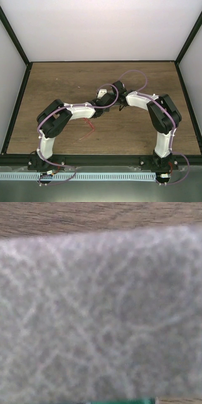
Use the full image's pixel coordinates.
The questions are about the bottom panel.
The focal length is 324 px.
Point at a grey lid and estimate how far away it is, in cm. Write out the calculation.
Position in the image: (38, 325)
Edges: (30, 238), (40, 402)
Apparent size = √((40 - 30)² + (402 - 238)²) = 164 px
Physical size ≈ 1.6 cm
Distance from the camera = focal length × physical size / apparent size = 324 × 1.6 / 164 = 3.2 cm
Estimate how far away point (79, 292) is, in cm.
3.0
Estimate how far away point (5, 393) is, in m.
0.032
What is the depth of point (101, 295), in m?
0.030
